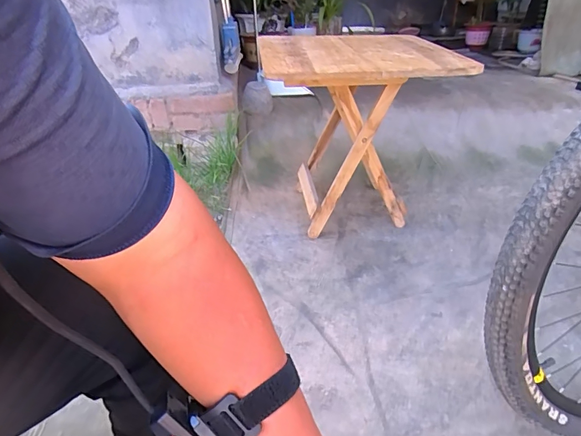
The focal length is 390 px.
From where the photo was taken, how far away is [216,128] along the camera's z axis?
63.78 inches

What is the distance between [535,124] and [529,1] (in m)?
1.195

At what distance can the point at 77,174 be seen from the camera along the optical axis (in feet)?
0.642

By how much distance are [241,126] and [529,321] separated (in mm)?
1577

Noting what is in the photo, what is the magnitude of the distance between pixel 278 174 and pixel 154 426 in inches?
51.30

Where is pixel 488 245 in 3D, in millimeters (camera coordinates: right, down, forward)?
(560, 78, 1058)

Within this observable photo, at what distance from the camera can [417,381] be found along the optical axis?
739 millimetres

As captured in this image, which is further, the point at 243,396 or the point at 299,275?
the point at 299,275

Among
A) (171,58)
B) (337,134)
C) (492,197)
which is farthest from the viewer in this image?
(337,134)

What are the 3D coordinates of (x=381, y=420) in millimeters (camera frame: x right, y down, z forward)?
(163, 360, 680)

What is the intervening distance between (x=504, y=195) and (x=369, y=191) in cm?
44.7

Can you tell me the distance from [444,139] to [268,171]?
73.8 centimetres

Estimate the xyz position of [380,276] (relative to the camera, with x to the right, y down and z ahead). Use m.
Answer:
(0.236, 0.151, 0.997)

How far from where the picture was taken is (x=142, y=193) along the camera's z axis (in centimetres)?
22.7

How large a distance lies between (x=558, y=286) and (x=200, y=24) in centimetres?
152.9

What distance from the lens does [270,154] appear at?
66.65 inches

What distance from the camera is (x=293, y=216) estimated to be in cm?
129.2

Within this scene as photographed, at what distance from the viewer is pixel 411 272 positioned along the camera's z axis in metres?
1.005

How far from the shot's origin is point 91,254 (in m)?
0.237

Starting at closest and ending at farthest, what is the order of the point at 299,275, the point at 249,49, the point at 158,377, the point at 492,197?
the point at 158,377, the point at 299,275, the point at 492,197, the point at 249,49

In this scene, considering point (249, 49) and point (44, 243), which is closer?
point (44, 243)

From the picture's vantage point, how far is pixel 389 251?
108.2cm

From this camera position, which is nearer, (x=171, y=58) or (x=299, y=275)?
(x=299, y=275)
